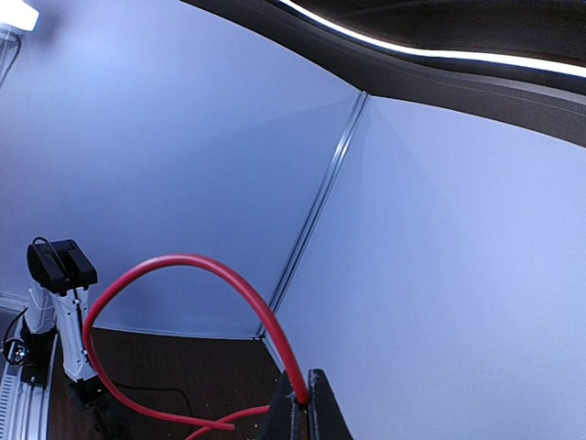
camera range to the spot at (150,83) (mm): 649
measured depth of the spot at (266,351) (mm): 1036
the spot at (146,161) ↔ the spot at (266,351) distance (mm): 745
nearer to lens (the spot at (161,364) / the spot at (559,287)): spot at (559,287)
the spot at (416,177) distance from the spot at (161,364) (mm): 865
